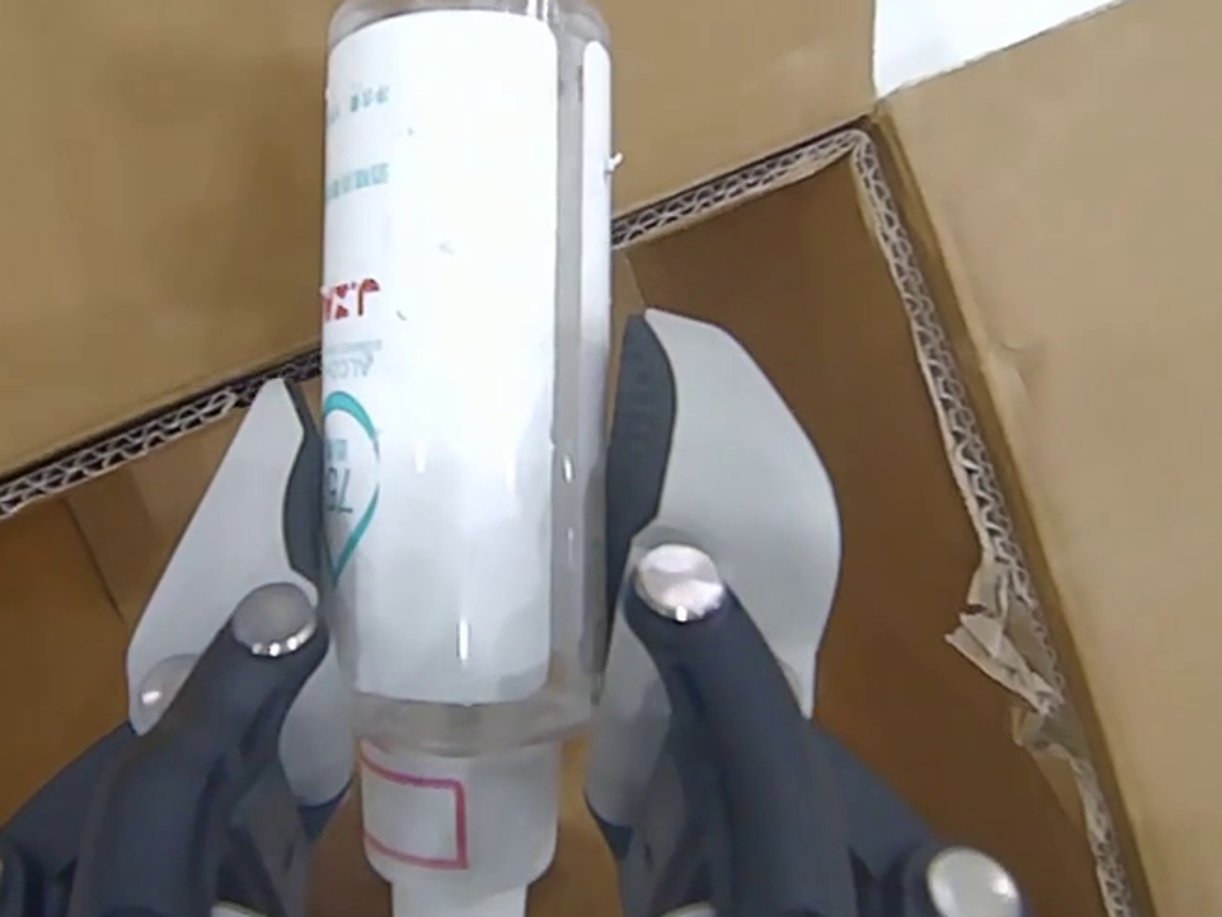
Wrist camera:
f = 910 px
the white label estimated length: 0.078 m
the white label breadth: 0.028 m
